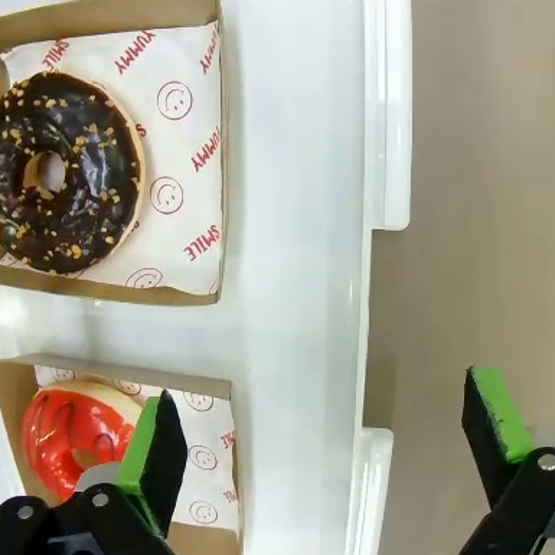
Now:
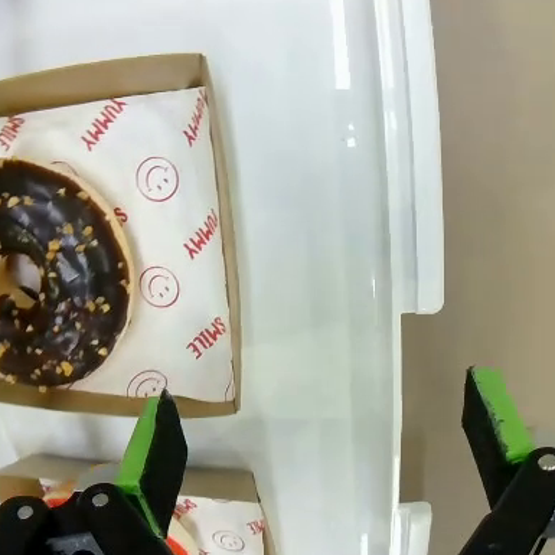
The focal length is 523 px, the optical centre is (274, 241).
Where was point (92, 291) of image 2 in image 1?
[107, 183]
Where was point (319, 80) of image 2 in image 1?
[316, 25]
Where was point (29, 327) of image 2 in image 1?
[49, 212]
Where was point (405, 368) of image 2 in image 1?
[378, 292]
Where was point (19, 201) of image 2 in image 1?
[56, 103]
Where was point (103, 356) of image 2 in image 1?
[109, 245]
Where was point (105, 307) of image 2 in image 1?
[116, 198]
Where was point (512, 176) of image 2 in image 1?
[484, 123]
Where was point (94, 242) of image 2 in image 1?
[113, 142]
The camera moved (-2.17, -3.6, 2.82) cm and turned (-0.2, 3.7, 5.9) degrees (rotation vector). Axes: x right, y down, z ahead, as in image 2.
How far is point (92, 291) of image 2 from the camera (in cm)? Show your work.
Same point in image 1: (107, 183)
Lens distortion: too large to triangulate
Depth ~ 18.5 cm
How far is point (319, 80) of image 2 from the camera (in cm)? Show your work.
Same point in image 1: (316, 25)
Lens distortion: too large to triangulate
Depth ~ 18.5 cm
